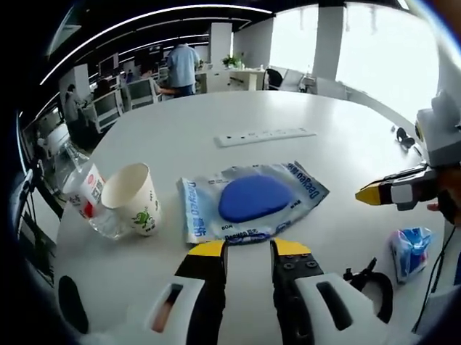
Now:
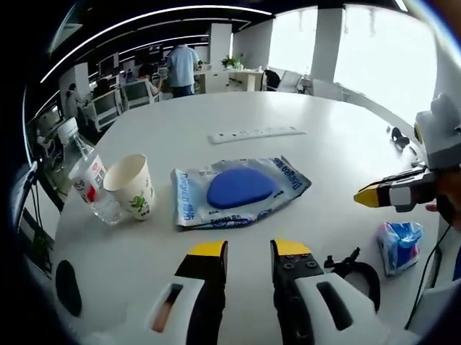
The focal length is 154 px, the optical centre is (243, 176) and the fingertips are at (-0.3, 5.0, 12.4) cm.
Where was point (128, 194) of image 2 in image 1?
[130, 211]
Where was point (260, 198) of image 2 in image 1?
[277, 210]
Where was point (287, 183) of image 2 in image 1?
[304, 192]
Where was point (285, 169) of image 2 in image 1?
[300, 176]
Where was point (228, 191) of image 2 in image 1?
[241, 202]
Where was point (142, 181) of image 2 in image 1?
[146, 195]
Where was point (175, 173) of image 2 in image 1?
[182, 183]
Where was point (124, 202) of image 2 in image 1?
[126, 218]
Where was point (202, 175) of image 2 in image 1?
[212, 184]
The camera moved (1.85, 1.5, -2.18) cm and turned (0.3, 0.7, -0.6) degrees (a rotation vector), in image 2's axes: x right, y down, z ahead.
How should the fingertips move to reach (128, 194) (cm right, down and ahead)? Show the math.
In image 1: (130, 211)
Lens distortion: too large to triangulate
Estimated depth ≈ 14.8 cm
Right of the camera ≈ -14.1 cm
Down from the camera ≈ 2.2 cm
From the fingertips = (right, down, depth) - fingertips = (-14.1, 2.2, 14.8) - (-0.3, 5.0, 12.4) = (-13.8, -2.8, 2.4) cm
Between the fingers? no
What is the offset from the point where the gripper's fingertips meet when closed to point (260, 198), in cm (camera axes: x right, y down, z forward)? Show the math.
In image 1: (277, 210)
Lens distortion: small
Without the rotation = (277, 210) rotated by (-0.3, -0.7, 0.6) degrees = (275, 211)
Parallax in x = 275 - 260 = 15 px
Pixels from centre = 275 - 243 = 32 px
Depth = (focal length * move right - pixels from centre * move ahead) / parallax = (154 * 1.85 - 32 * (-2.18)) / 15 = (284.9 - (-69.76)) / 15 = 354.66 / 15 = 23.6 cm
Right of the camera = (x - centre x) * depth / focal length = (260 - 243) * 23.6 / 154 = 2.6 cm
Down from the camera = (y - centre y) * depth / focal length = (198 - 176) * 23.6 / 154 = 3.4 cm
From the fingertips = (right, down, depth) - fingertips = (2.6, 3.4, 23.6) - (-0.3, 5.0, 12.4) = (2.9, -1.6, 11.2) cm
Between the fingers? no
